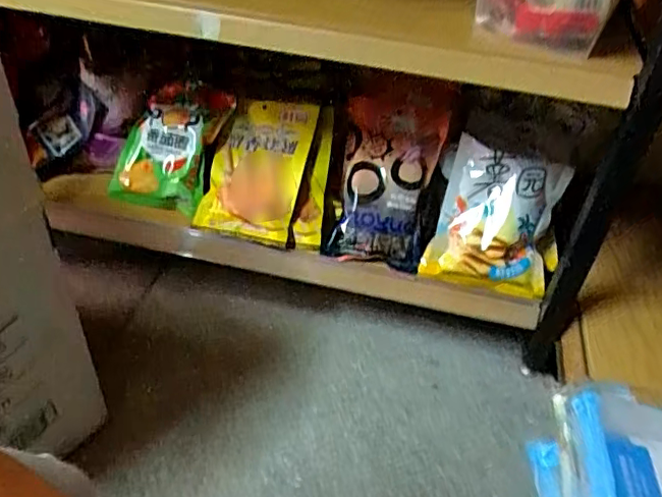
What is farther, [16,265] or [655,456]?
[16,265]

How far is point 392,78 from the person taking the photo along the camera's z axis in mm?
839

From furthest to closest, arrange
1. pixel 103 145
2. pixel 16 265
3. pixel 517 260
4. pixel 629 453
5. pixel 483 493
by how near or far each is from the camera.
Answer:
pixel 103 145, pixel 517 260, pixel 483 493, pixel 16 265, pixel 629 453

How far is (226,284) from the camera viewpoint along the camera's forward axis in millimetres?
893

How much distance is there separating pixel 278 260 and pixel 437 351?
282 mm

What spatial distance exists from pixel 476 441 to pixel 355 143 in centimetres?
45.6

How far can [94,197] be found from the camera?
84.7cm

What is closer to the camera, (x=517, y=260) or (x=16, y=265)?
(x=16, y=265)

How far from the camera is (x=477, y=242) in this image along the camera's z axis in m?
0.81

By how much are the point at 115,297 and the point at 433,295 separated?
50.1cm

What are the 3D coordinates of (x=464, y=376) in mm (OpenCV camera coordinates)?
(198, 189, 862)

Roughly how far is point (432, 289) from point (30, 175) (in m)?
0.53

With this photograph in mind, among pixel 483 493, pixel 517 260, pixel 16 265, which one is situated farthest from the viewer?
pixel 517 260

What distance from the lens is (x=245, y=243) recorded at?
86.1 centimetres

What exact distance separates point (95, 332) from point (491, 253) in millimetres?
634

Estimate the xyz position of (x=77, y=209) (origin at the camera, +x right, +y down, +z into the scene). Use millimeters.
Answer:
(-366, -57, 842)

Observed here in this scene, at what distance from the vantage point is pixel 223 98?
2.966ft

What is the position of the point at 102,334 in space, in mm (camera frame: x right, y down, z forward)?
(-372, 140, 949)

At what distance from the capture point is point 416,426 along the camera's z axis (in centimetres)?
79.8

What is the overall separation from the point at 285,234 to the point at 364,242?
0.12 m

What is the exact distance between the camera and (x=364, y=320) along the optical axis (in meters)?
0.92

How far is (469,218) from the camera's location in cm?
81.8

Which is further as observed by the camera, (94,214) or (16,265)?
(94,214)
